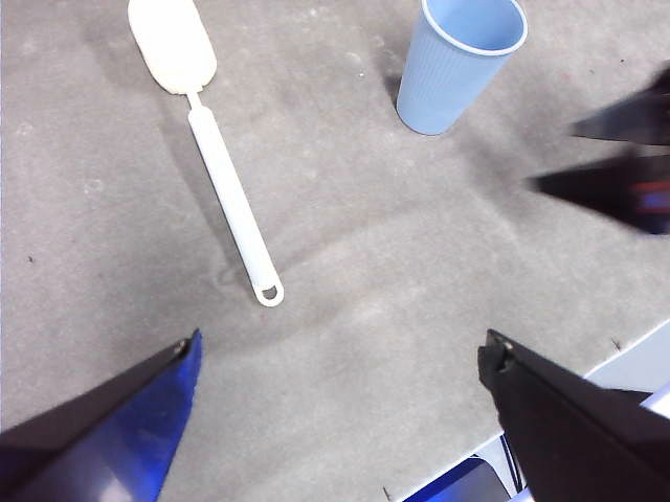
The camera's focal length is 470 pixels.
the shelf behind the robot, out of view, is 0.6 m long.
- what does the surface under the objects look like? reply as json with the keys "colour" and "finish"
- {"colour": "grey", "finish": "matte, with some marks"}
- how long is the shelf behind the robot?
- 0.6 m
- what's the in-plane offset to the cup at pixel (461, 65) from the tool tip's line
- 8.4 centimeters to the right / 7.7 centimeters up
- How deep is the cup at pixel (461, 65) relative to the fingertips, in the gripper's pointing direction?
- 26.2 centimeters
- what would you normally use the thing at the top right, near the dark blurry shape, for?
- holding drinks
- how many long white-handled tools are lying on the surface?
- there is one long white-handled tool.
